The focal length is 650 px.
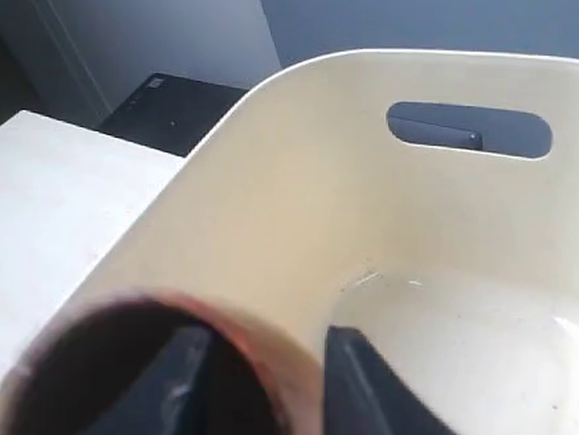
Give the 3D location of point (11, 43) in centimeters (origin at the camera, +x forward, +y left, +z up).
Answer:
(156.3, 67.4, 42.2)

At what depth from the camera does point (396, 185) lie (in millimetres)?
345

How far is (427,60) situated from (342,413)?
0.723 ft

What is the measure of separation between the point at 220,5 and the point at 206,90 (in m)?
0.138

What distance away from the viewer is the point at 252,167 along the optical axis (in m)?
0.309

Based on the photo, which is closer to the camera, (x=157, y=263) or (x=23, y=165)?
(x=157, y=263)

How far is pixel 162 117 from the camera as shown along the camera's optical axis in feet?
3.291

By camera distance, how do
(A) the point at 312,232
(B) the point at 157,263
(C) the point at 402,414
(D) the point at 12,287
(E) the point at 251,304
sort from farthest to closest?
(D) the point at 12,287
(A) the point at 312,232
(E) the point at 251,304
(B) the point at 157,263
(C) the point at 402,414

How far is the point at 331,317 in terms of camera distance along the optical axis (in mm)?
376

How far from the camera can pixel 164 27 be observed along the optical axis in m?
1.079

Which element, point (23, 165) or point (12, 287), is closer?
point (12, 287)

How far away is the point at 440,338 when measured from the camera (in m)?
0.351

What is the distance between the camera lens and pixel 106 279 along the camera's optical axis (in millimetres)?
244

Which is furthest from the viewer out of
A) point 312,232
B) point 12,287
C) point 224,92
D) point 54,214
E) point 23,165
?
point 224,92

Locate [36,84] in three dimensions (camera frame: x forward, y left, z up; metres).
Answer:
(1.636, 0.641, 0.337)

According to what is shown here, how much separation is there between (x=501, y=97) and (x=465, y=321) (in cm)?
12.9

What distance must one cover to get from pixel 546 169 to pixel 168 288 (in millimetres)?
172

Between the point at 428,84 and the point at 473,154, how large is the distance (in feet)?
0.134

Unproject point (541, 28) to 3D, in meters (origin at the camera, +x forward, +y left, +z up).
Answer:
(0.628, -0.239, 0.180)

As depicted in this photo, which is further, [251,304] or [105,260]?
[251,304]

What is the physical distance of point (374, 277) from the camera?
1.269 ft

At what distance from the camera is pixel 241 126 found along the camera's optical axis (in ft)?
0.981
